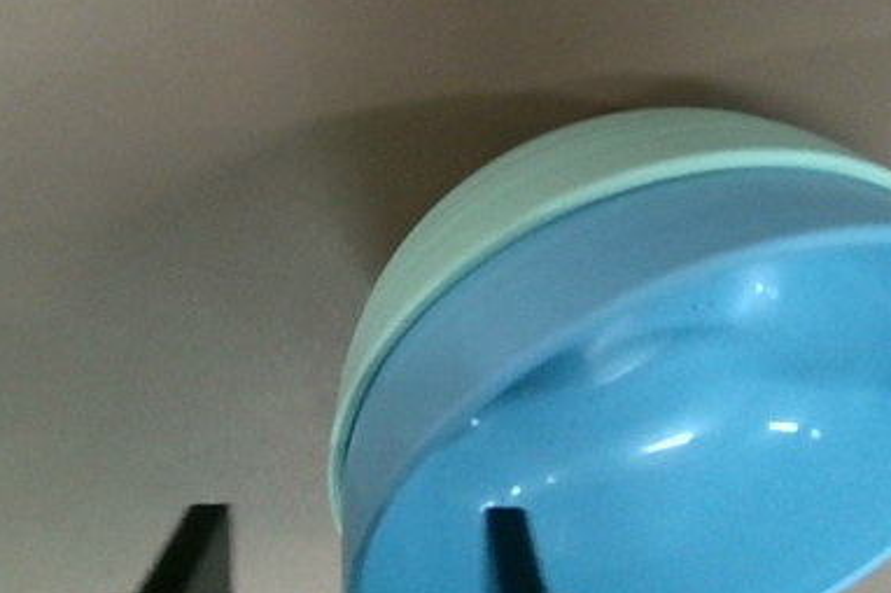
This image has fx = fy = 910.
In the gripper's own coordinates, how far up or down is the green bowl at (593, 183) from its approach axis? 6.8 cm up
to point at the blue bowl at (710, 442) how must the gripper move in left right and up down 8.2 cm right, 0.3 cm up
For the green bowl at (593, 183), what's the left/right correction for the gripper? 4.1 cm right
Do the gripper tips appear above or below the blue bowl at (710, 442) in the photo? below
